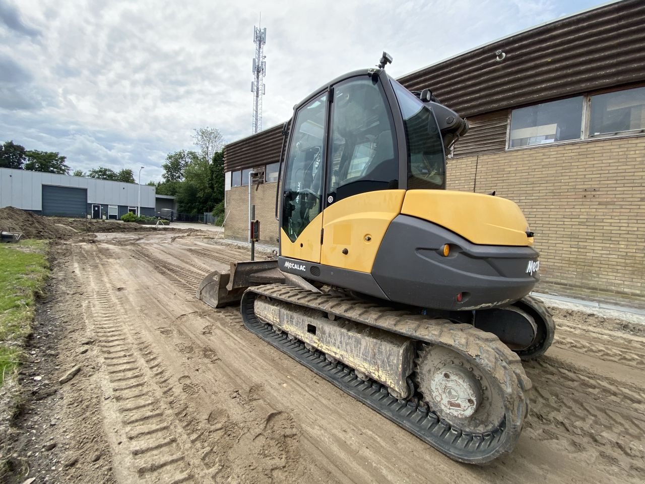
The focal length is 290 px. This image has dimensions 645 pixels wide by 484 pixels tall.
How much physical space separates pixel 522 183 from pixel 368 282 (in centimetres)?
642

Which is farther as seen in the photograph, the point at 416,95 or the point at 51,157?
the point at 51,157

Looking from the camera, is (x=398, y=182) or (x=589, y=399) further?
(x=589, y=399)

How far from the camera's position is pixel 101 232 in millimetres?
20875

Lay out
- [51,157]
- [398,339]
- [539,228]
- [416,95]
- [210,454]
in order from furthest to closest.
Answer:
[51,157], [539,228], [416,95], [398,339], [210,454]

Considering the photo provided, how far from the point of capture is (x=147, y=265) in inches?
332

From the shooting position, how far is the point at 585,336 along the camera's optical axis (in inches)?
163

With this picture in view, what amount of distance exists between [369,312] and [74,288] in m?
6.30

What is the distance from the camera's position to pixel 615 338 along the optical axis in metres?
4.07

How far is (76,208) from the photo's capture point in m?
42.1

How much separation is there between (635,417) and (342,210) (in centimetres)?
302

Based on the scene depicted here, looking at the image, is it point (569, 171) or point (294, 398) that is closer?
point (294, 398)

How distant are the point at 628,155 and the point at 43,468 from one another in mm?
8918

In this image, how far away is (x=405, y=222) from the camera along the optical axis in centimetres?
210

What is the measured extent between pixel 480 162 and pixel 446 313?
638 cm

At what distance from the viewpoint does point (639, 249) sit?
535cm

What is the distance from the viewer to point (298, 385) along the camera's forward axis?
2.74 metres

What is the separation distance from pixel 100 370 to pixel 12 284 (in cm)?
413

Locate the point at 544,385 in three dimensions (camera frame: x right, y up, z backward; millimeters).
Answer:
(2184, -1412, -2814)

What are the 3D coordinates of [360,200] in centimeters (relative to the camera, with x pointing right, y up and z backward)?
(32, 35, -245)

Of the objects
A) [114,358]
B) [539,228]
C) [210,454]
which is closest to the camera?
[210,454]

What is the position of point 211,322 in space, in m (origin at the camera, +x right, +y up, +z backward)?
(-1.64, -1.19, -4.26)

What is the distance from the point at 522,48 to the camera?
6723mm
